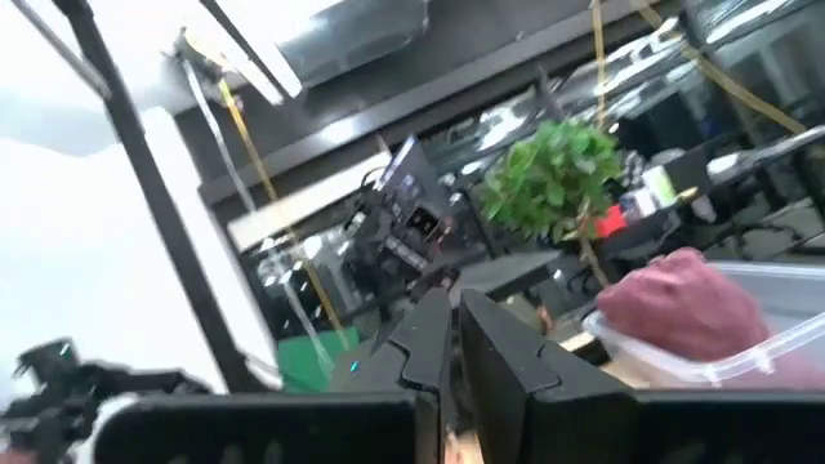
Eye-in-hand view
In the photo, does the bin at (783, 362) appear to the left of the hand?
Nope
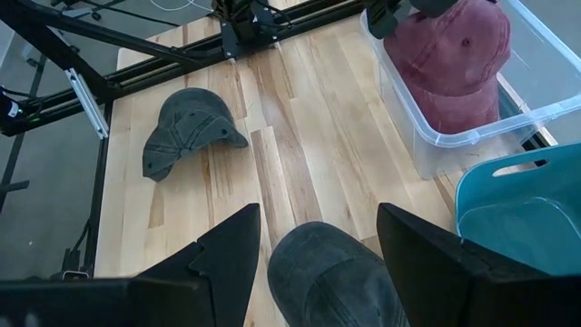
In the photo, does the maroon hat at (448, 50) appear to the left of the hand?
Nope
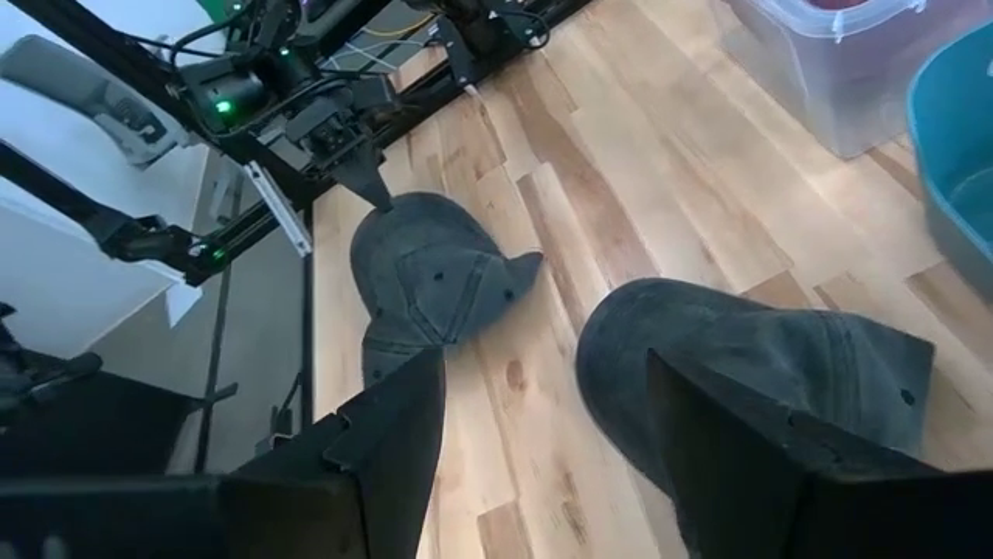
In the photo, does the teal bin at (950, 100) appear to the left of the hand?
Nope
